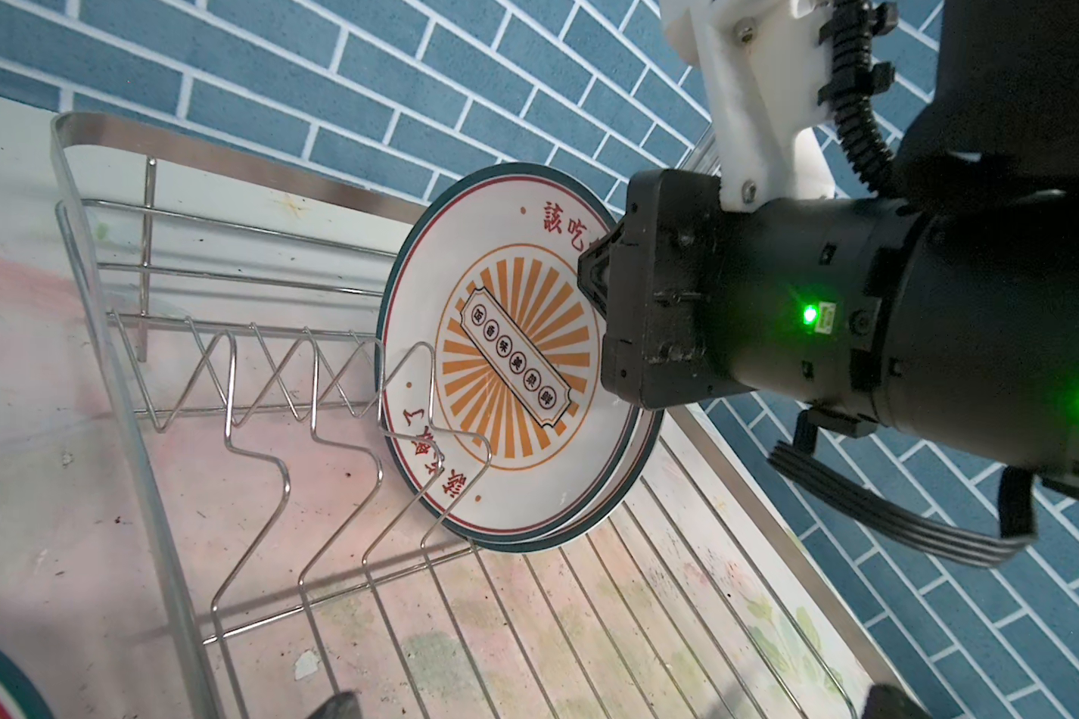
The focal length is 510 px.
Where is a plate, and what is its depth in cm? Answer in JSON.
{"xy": [481, 293], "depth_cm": 29.3}
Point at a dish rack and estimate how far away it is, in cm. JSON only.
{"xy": [607, 678], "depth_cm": 32.3}
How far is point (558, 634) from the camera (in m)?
0.322
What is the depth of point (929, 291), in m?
0.108
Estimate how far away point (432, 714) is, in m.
0.250
